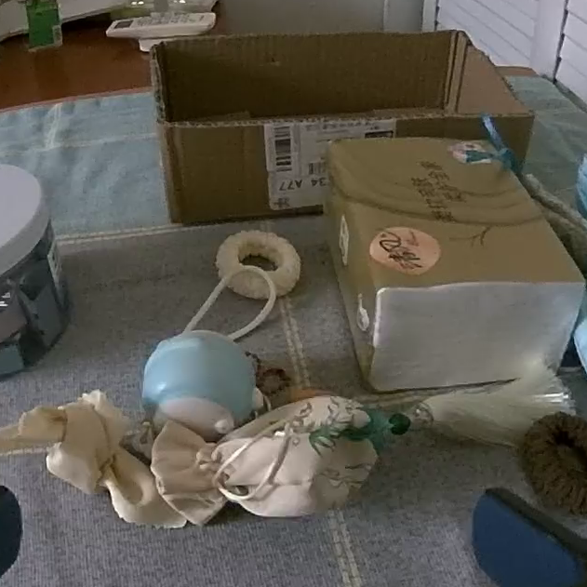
Q1. Am I right that the pale blue ball-shaped toy is wider than 0.02 meters?
A1. Yes

Q2. What's the camera depth reading for the brown scrunchie? Answer in m. Digits only.
A2. 0.248

Q3. What distance is the pale blue ball-shaped toy from the camera at? Answer in m. Digits only.
A3. 0.259

Q4. Find the distance between the cardboard box @ (221, 100) and the camera. Answer in m. Digits only.
A4. 0.480

